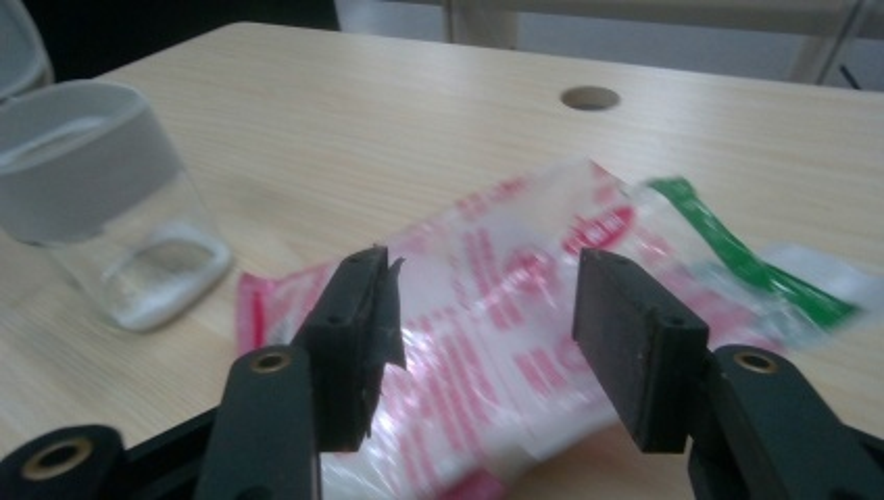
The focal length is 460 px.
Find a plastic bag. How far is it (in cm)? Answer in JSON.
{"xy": [495, 398], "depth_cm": 13.9}
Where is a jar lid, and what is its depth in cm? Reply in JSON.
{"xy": [86, 151], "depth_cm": 17.9}
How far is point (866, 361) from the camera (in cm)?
19.5
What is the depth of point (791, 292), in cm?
13.3
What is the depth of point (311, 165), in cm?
34.8
